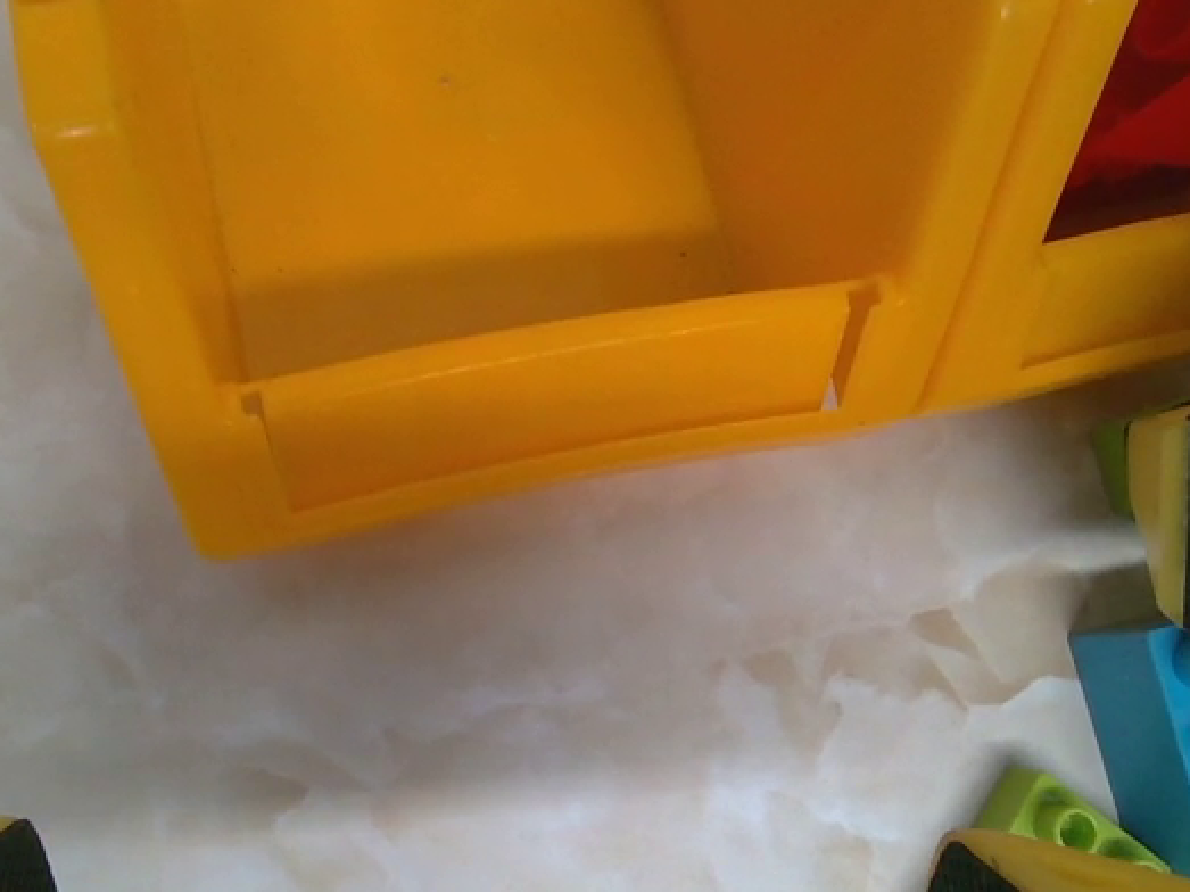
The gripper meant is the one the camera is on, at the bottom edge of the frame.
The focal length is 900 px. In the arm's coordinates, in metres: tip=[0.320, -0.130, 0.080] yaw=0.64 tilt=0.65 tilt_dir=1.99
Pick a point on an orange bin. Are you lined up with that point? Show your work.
Orange bin: at (428, 251)
Spot straight below the gripper: (419, 803)
Gap right in the image ~ -0.001 m
Gap up in the image ~ 0.104 m
Image right, in the arm's axes = (cos(yaw), sin(yaw)) = (cos(0.64), sin(0.64)) = (0.802, 0.597)
Image up, in the arm's axes = (-sin(yaw), cos(yaw)) = (-0.597, 0.802)
Move = gap right * image right + gap up * image up = -0.001 * (0.802, 0.597) + 0.104 * (-0.597, 0.802) = (-0.063, 0.083) m
Goal = tip + move = (0.320, -0.130) + (-0.063, 0.083) = (0.257, -0.047) m
Length of the move = sqrt((-0.063)**2 + 0.083**2) = 0.104 m
Lined up (within 0.02 m)? 0.104 >= 0.02, so no
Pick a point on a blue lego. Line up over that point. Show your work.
Blue lego: at (1152, 679)
Spot straight below the gripper: (419, 803)
Gap right in the image ~ 0.133 m
Gap up in the image ~ 0.023 m
Image right, in the arm's axes = (cos(yaw), sin(yaw)) = (cos(0.64), sin(0.64)) = (0.802, 0.597)
Image up, in the arm's axes = (-sin(yaw), cos(yaw)) = (-0.597, 0.802)
Move = gap right * image right + gap up * image up = 0.133 * (0.802, 0.597) + 0.023 * (-0.597, 0.802) = (0.093, 0.098) m
Goal = tip + move = (0.320, -0.130) + (0.093, 0.098) = (0.413, -0.032) m
Length of the move = sqrt(0.093**2 + 0.098**2) = 0.135 m
Lined up before the move (within 0.02 m)? 0.135 >= 0.02, so no
